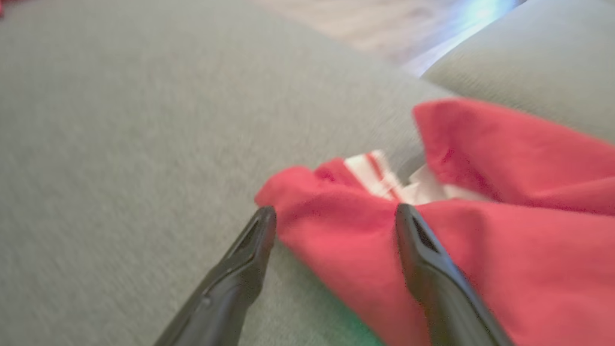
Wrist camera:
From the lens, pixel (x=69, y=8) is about 28.5 centimetres away.
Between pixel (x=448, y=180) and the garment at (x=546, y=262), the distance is 6.4 centimetres.
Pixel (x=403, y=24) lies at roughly 157.1 centimetres from the camera.
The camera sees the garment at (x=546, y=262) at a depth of 7.7 centimetres.
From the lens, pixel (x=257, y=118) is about 18.5 centimetres away.
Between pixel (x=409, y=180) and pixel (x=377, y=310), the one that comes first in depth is pixel (x=377, y=310).
